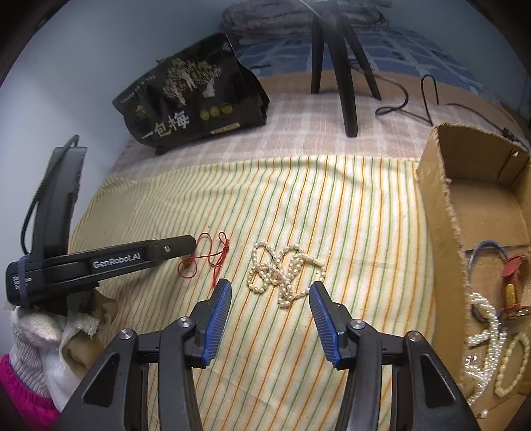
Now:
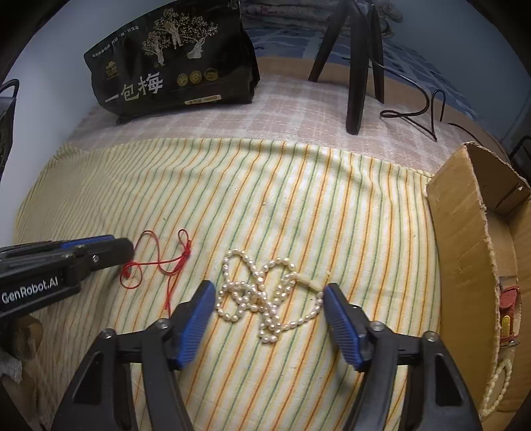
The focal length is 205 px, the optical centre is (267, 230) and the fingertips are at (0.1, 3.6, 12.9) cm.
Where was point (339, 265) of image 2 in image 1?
[338, 245]
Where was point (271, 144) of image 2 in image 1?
[281, 160]
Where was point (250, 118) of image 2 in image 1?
[265, 139]
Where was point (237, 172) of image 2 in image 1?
[258, 186]
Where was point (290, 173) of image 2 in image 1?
[298, 180]
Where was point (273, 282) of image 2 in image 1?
[288, 262]
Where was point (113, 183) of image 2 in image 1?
[163, 204]
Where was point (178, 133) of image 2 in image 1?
[210, 159]
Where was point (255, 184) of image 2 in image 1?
[272, 193]
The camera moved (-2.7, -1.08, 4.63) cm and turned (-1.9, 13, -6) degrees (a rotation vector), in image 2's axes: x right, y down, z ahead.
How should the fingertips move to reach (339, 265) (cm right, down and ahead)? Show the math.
In image 1: (338, 245)
Lens distortion: small
Without the rotation = (338, 245) rotated by (1.9, -13, 6) degrees = (287, 242)
Parallax in x = 287 - 339 = -52 px
Pixels from centre = 287 - 267 = 20 px
Depth = (focal length · move right - pixels from centre · move ahead) / parallax = (205 · (-2.7) - 20 · 4.63) / (-52) = (-553.5 - 92.6) / (-52) = -646.1 / (-52) = 12.4 cm
Right of the camera ≈ 4.6 cm
Down from the camera ≈ 2.2 cm
Offset = (right, down, depth) - fingertips = (4.6, 2.2, 12.4) - (0.1, 3.6, 12.9) = (4.5, -1.4, -0.5) cm
Between the fingers? maybe
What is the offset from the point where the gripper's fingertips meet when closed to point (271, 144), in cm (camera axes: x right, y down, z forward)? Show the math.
In image 1: (281, 160)
Lens distortion: small
Without the rotation = (281, 160) rotated by (1.9, -13, 6) degrees = (242, 151)
Parallax in x = 242 - 271 = -29 px
Pixels from centre = 242 - 267 = -25 px
Depth = (focal length · move right - pixels from centre · move ahead) / parallax = (205 · (-2.7) - (-25) · 4.63) / (-29) = (-553.5 - (-115.75)) / (-29) = -437.75 / (-29) = 15.1 cm
Right of the camera ≈ 0.3 cm
Down from the camera ≈ -6.8 cm
Offset = (right, down, depth) - fingertips = (0.3, -6.8, 15.1) - (0.1, 3.6, 12.9) = (0.2, -10.4, 2.2) cm
Between the fingers? no
